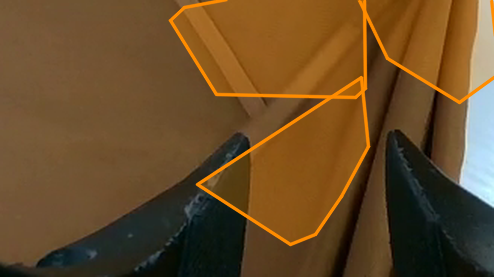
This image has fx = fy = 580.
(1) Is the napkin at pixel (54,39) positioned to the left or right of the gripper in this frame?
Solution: Left, I think.
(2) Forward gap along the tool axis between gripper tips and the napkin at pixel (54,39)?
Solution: Close to 8.8cm.
